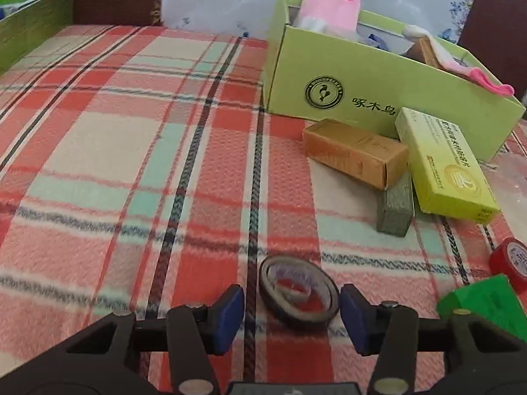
longest dimension the brown box at (375,159) 86 mm.
Camera distance of the plaid cover? 214 mm.
please estimate depth for the yellow-green box at (452,185) 229 mm.
